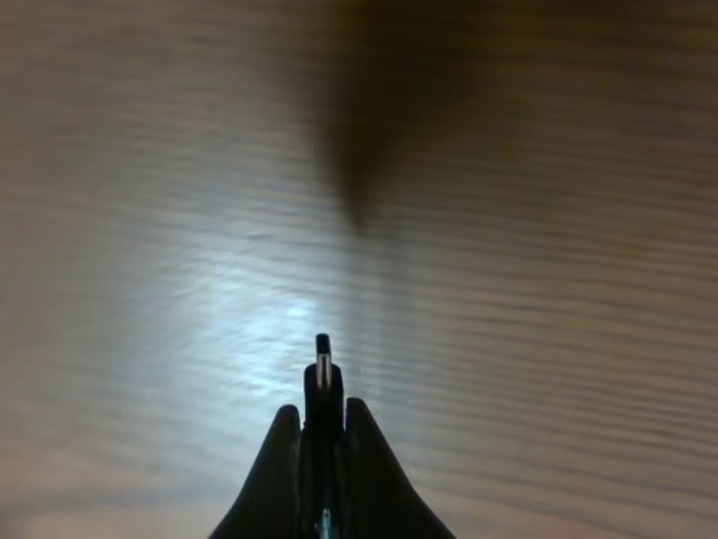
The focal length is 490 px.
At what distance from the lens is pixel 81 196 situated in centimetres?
13.4

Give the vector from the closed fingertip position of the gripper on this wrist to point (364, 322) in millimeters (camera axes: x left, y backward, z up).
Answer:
(-11, -57, 18)

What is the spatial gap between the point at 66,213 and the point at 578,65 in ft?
0.479

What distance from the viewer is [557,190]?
13.8 centimetres

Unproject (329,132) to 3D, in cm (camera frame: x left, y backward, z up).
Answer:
(0.8, -13.1, 3.7)

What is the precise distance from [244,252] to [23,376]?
0.304 feet

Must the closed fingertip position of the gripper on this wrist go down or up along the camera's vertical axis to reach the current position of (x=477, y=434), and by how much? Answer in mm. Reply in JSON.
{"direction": "down", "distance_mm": 21}

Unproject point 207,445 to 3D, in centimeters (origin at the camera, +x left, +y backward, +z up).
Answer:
(5.4, -16.7, -6.2)

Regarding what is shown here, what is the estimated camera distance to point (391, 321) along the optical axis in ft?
0.496

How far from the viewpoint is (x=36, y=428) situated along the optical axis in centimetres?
16.3

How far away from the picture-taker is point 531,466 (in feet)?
0.564

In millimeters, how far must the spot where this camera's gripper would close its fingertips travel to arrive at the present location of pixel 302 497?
34

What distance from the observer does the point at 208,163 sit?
0.132 metres

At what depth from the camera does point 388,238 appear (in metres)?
0.142

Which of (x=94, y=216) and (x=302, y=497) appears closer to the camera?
(x=302, y=497)

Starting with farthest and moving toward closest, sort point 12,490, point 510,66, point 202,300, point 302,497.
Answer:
point 12,490 > point 202,300 > point 510,66 > point 302,497

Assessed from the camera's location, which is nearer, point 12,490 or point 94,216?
point 94,216

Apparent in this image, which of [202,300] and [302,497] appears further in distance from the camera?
[202,300]

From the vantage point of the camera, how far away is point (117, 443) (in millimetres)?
166

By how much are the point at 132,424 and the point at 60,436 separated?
2.9 cm

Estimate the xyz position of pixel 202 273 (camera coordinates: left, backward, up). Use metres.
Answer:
(0.048, -0.144, -0.001)

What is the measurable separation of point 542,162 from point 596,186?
0.054ft

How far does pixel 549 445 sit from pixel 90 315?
6.18 inches

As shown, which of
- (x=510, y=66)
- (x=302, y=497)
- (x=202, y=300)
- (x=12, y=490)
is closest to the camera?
(x=302, y=497)

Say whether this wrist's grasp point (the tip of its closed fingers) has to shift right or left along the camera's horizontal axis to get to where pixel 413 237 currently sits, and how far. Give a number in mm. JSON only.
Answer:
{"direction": "right", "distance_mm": 25}

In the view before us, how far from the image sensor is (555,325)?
0.501 ft

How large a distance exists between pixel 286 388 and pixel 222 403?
0.076ft
